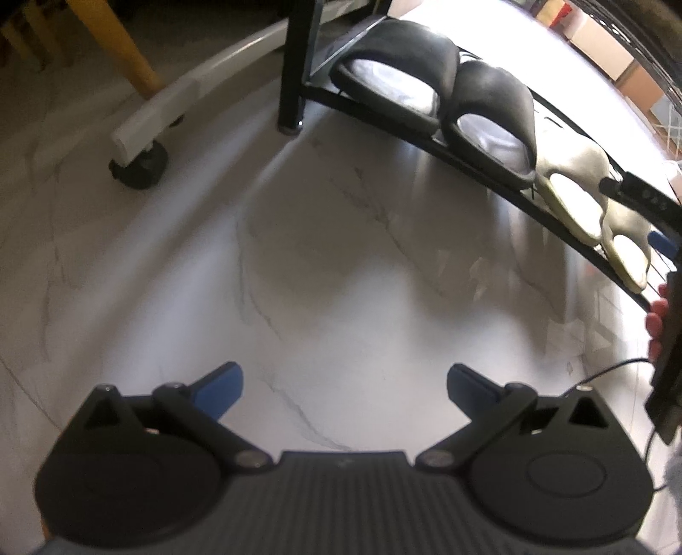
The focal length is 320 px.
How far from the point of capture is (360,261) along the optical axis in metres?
0.248

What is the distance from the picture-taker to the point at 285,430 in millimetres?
194

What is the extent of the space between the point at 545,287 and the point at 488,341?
4.42 inches

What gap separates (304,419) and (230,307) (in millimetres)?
93

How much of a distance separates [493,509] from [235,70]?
0.329 metres

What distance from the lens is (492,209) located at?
1.009 feet

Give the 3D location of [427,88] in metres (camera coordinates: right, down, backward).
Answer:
(0.075, -0.189, -0.235)

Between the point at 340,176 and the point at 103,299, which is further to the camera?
the point at 340,176

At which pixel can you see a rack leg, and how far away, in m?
(294,64), 0.206 m

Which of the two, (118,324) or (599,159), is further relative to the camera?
(599,159)

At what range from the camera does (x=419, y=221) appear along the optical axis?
0.275m

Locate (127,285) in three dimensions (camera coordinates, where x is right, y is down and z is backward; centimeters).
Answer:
(-16.3, -0.8, -19.8)

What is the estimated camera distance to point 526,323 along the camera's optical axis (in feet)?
0.885

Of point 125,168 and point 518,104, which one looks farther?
point 518,104

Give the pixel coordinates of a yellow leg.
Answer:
(111, 43)

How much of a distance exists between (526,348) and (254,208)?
0.891ft

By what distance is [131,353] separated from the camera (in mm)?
185

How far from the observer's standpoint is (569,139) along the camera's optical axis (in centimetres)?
25.5

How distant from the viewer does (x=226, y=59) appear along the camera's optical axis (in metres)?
0.205
